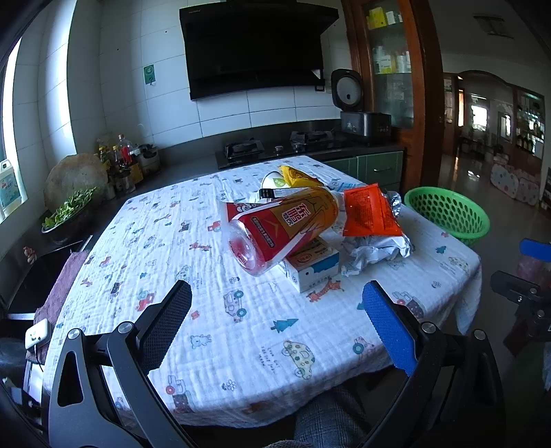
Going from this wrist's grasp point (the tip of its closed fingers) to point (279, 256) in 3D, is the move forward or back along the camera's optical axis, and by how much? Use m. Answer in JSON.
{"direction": "forward", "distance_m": 0.083}

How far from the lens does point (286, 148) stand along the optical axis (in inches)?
44.14

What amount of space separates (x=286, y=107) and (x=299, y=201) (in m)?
1.29

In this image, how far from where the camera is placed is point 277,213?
0.23 metres

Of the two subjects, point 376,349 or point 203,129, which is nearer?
point 376,349

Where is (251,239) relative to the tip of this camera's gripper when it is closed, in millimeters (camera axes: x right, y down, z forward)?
(-24, -18, 74)

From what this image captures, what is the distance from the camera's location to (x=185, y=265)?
0.33 m

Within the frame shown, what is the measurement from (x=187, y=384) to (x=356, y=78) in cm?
162.0

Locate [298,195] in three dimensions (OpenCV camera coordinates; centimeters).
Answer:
(2.6, -3.3, 26.0)

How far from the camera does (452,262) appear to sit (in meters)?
0.25

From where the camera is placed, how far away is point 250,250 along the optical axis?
0.698ft

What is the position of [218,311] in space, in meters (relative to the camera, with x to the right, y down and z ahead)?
(-0.076, 0.113, 0.249)

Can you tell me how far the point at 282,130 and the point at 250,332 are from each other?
1362 mm

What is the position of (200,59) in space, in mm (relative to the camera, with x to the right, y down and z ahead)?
(-446, -947, 911)

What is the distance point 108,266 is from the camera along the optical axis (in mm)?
346

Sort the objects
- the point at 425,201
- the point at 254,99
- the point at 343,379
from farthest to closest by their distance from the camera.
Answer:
the point at 254,99
the point at 425,201
the point at 343,379

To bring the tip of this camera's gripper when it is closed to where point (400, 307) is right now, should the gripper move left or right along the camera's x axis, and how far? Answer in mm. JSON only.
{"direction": "right", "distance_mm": 55}

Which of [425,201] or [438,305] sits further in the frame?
[425,201]

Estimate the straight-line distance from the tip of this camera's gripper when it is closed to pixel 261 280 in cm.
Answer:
16.8

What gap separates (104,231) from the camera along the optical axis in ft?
1.71

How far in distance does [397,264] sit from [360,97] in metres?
1.37

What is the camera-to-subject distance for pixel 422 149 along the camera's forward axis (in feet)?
3.31

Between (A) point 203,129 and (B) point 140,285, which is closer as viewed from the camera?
(B) point 140,285

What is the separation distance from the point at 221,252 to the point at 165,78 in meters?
1.26

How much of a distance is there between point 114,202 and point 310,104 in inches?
53.19

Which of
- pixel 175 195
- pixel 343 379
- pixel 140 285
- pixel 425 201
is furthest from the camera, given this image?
pixel 175 195

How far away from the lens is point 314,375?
0.17 meters
